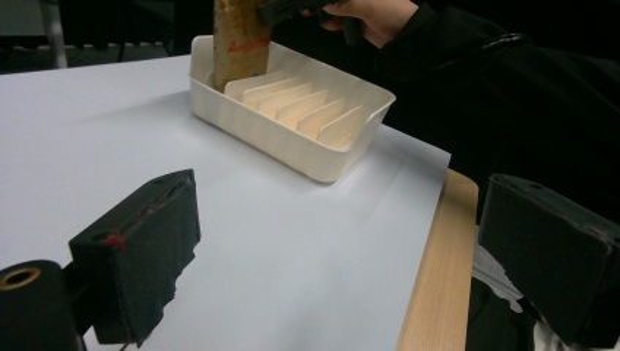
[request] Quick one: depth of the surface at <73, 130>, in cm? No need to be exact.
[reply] 32
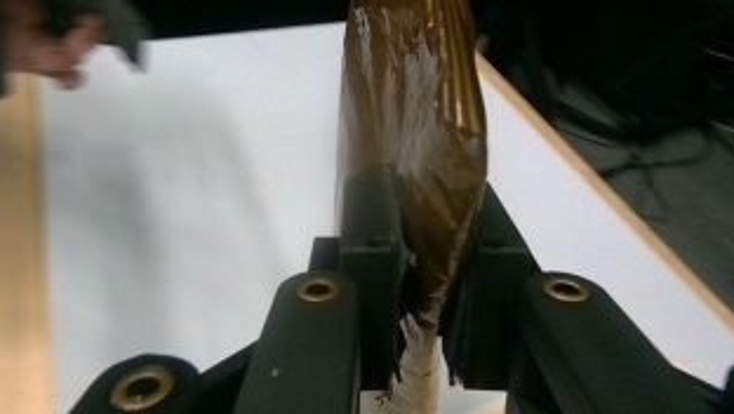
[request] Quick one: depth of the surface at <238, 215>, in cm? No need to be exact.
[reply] 44
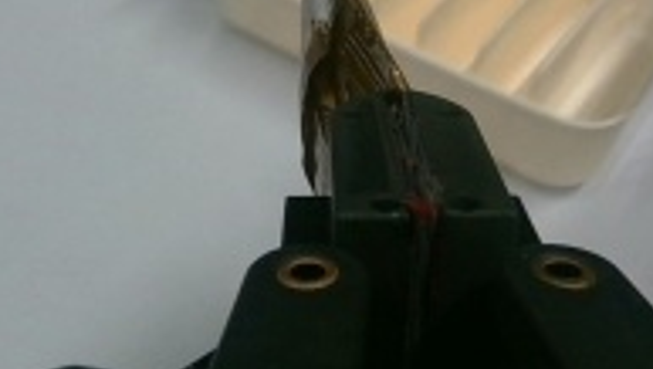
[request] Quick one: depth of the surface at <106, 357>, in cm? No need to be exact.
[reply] 28
